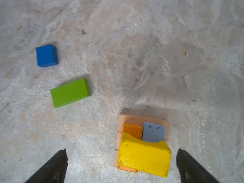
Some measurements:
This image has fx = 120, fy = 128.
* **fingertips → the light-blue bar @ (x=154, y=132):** 88 millimeters.
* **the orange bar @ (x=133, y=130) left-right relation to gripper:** Right.
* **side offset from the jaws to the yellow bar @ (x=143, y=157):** Right 27 millimeters.
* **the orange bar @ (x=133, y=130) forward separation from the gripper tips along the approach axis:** 67 millimeters.
